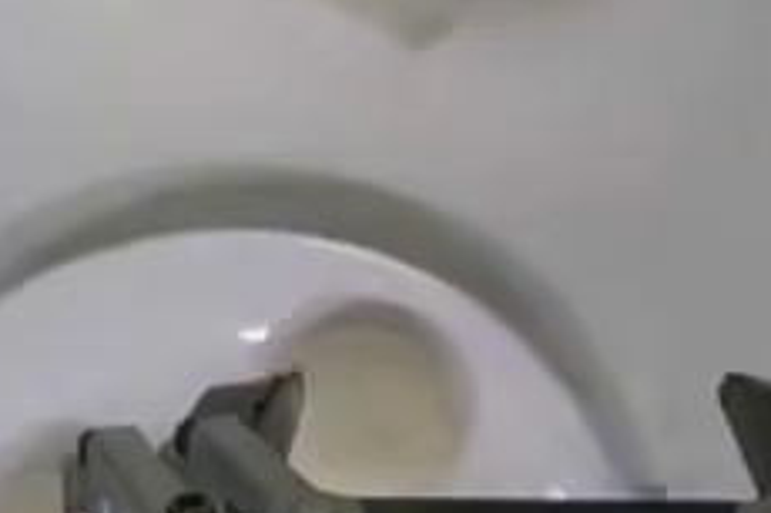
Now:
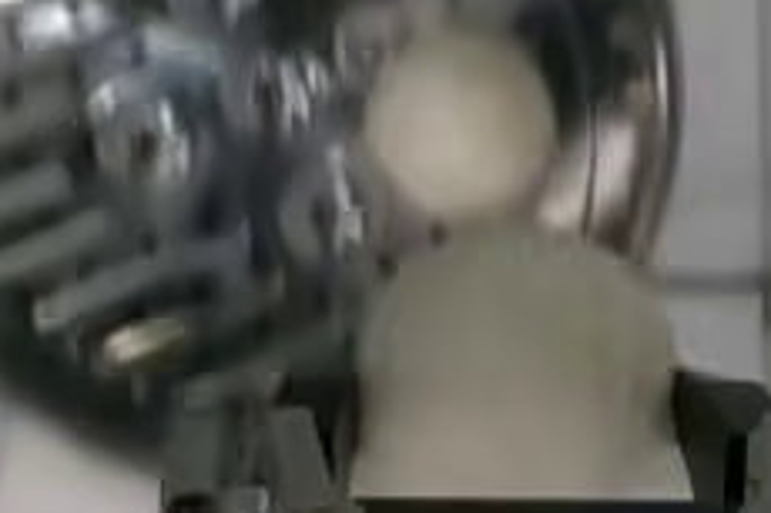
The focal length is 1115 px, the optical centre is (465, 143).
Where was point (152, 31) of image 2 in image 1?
out of view
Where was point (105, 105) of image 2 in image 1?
out of view
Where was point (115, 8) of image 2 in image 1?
out of view
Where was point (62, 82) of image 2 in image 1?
out of view
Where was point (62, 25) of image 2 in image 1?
out of view
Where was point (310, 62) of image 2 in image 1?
out of view
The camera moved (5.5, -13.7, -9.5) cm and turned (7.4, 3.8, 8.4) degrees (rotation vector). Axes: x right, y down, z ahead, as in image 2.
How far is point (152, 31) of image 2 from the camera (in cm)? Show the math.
Same point in image 1: out of view, so can't triangulate
Depth by eye ≈ 43.4 cm
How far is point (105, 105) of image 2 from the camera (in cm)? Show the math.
Same point in image 1: out of view, so can't triangulate
Depth by eye ≈ 42.0 cm
